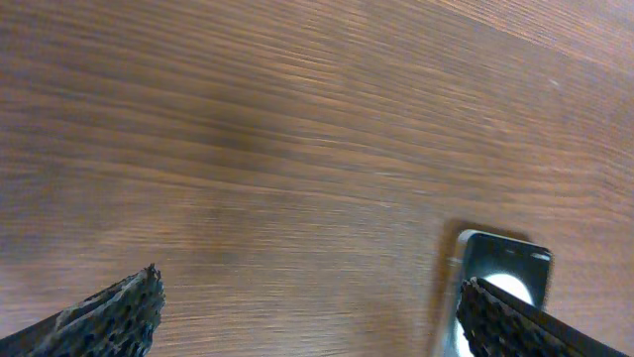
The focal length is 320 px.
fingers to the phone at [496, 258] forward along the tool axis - 6.7 centimetres
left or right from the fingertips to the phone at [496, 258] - Right
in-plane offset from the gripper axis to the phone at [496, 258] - Right: 9.9 centimetres, down: 4.3 centimetres
